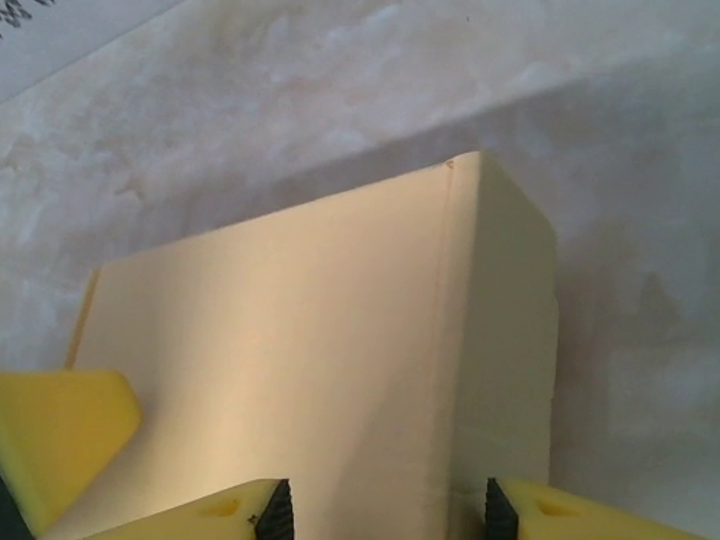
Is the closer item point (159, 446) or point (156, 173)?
point (159, 446)

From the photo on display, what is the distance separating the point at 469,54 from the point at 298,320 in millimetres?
113

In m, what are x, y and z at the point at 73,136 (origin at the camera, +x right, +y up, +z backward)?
(-0.168, 0.078, -0.343)

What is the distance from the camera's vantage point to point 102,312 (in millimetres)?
189

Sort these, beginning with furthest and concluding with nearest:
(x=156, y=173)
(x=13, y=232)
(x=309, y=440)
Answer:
1. (x=13, y=232)
2. (x=156, y=173)
3. (x=309, y=440)

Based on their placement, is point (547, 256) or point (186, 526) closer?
point (186, 526)

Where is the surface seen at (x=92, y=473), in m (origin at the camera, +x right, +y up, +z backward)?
(-0.059, -0.045, -0.126)

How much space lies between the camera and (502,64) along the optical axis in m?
0.181

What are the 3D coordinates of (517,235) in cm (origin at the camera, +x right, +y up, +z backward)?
(3.5, 0.8, -12.5)

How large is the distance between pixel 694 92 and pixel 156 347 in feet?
0.520

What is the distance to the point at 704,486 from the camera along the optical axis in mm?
113

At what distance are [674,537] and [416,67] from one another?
0.171 m

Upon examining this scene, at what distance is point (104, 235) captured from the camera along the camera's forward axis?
0.937 ft

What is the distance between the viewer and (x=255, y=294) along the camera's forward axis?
5.69 inches

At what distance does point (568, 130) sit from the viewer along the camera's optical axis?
0.160 m

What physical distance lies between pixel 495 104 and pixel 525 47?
21 millimetres

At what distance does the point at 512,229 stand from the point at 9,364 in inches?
11.08

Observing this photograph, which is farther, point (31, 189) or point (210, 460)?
point (31, 189)

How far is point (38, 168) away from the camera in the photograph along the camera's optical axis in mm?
357

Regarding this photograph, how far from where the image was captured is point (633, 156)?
5.74 inches

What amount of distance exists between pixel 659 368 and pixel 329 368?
7.5 centimetres

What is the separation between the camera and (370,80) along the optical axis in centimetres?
21.3

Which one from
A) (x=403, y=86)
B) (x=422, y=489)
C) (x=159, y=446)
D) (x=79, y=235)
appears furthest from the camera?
(x=79, y=235)
